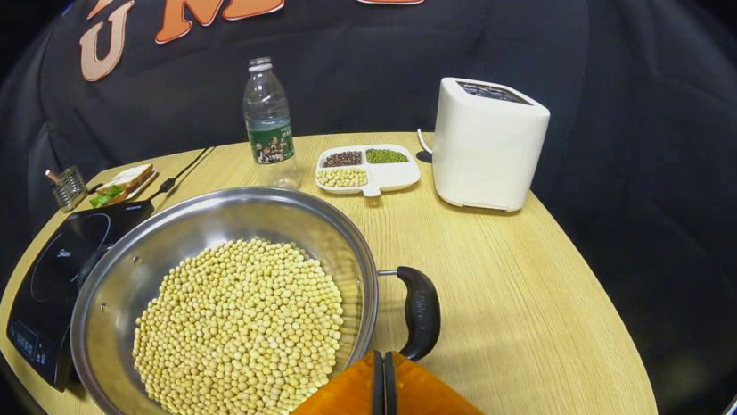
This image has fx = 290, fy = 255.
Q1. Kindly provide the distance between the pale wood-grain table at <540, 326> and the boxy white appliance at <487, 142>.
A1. around 0.214m

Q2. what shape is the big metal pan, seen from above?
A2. The pan is round.

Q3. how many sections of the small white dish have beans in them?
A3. Three sections have beans in them.

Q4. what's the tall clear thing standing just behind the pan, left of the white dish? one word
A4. bottle

